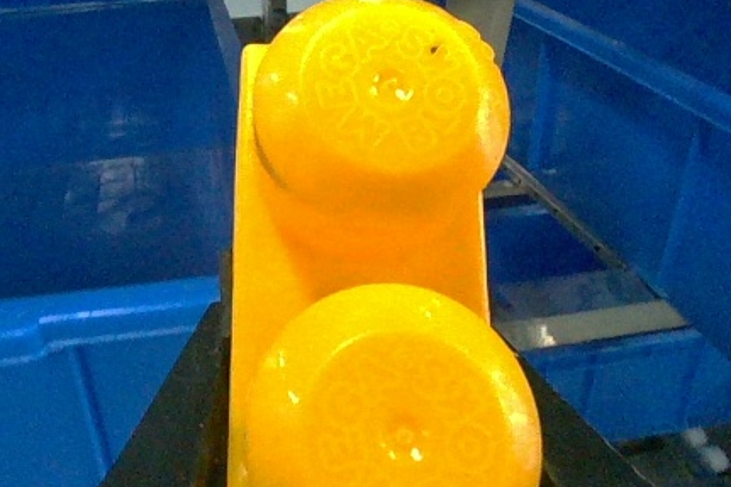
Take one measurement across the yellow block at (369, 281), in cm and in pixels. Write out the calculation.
True size: about 2.8 cm
Edges: (235, 278), (486, 285)
Size in pixels = sqrt((486 - 235)^2 + (285 - 278)^2) = 251 px
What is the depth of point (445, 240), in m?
0.074
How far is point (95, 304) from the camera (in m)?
0.266
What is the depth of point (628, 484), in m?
0.064
